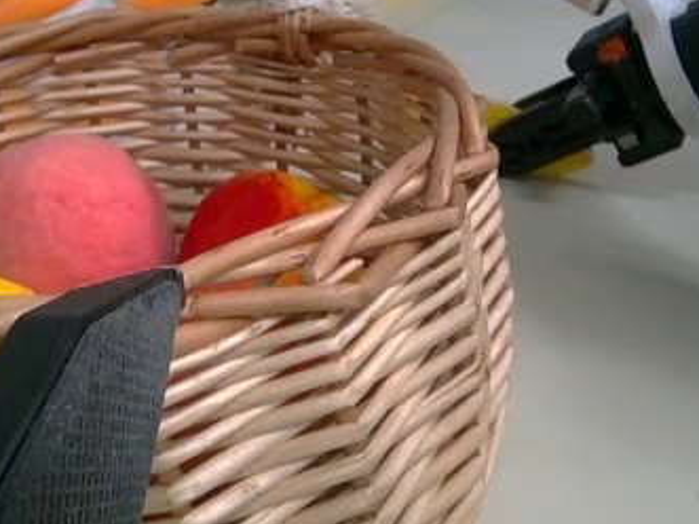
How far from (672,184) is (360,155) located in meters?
0.187

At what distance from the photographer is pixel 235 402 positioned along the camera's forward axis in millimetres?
143

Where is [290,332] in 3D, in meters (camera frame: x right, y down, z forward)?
(-0.010, 0.012, 0.141)

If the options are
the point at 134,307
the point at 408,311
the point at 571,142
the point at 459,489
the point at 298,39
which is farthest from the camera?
the point at 571,142

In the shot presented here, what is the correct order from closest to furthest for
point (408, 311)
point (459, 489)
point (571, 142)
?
point (408, 311), point (459, 489), point (571, 142)

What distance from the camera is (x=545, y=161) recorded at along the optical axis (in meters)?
0.374

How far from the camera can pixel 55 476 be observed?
2.73 inches

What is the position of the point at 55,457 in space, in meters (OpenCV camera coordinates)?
(-0.024, 0.016, 0.069)

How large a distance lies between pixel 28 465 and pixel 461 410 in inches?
5.00

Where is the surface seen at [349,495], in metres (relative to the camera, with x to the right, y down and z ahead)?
(0.000, 0.045, 0.162)

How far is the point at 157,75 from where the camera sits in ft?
0.940

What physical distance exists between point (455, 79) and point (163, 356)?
0.126 meters

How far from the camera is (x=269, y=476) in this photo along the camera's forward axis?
0.152m

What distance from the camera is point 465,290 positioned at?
171 millimetres

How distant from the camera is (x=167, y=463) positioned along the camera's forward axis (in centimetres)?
13.9

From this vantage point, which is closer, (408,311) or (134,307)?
(134,307)

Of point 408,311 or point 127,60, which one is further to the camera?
point 127,60

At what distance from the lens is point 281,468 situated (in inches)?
6.03

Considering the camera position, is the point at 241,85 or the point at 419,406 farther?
the point at 241,85

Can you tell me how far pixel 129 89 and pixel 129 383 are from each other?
219mm

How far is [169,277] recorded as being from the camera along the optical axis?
98 mm

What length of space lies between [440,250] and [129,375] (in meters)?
0.085

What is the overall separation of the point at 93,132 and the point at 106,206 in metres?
0.047
